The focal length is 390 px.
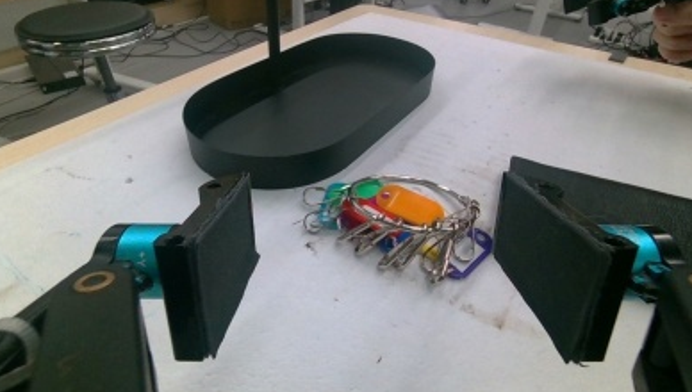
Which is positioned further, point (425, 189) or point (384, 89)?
point (384, 89)

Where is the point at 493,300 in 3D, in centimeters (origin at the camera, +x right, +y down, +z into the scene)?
(8.4, 6.0, 22.3)

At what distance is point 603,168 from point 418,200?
0.183 m

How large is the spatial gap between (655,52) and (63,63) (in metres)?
3.253

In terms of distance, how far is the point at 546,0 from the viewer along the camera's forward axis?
96.66 inches

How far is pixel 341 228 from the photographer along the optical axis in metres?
0.260

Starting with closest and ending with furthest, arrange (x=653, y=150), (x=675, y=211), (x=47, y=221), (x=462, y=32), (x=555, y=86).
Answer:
(x=47, y=221) → (x=675, y=211) → (x=653, y=150) → (x=555, y=86) → (x=462, y=32)

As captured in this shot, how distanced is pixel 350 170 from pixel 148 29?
0.963 m

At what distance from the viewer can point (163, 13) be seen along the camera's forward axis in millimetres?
2508

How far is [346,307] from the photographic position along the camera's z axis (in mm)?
216

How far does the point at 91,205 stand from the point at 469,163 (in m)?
0.293

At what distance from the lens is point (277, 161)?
0.896ft

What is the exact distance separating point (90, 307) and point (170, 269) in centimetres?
1.5

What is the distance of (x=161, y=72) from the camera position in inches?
78.17

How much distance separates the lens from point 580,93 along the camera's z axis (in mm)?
440

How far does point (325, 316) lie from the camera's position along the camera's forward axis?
0.211 meters

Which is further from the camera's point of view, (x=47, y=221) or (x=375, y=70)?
(x=375, y=70)

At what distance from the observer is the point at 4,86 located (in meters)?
1.790

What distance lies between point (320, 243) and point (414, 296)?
6.9 centimetres

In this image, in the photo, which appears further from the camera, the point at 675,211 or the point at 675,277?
the point at 675,211

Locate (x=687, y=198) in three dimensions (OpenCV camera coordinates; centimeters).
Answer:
(26.1, 0.2, 29.7)

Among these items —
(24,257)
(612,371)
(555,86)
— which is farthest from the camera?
(555,86)

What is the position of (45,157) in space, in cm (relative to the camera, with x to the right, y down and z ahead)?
(-24.8, -3.2, 31.4)
